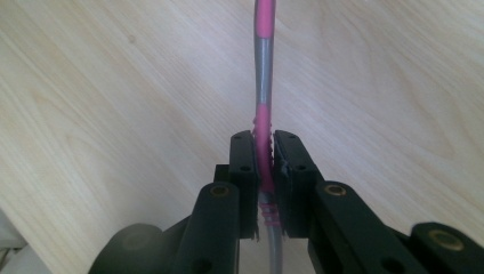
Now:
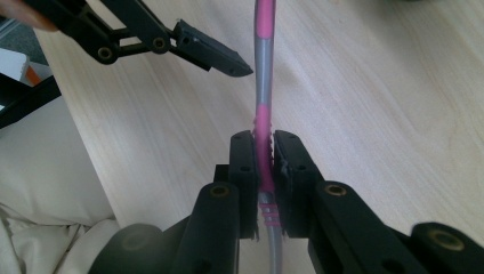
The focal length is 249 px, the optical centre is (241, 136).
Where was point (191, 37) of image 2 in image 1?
moved
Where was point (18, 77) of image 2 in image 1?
out of view
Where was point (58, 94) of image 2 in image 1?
out of view
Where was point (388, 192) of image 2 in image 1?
[277, 96]
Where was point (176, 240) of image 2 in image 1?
on the gripper
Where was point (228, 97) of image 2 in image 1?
[96, 45]
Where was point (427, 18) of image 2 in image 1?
out of view
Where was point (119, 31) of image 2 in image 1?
moved
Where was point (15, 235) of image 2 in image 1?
out of view
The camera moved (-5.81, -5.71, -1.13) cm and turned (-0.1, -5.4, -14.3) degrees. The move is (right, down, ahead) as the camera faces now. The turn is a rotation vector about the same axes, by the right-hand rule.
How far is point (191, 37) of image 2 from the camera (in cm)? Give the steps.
Same point in image 1: it moved, so can't triangulate
Estimated depth ≈ 11.5 cm
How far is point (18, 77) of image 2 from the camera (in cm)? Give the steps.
Same point in image 1: out of view, so can't triangulate
Estimated depth ≈ 83.0 cm
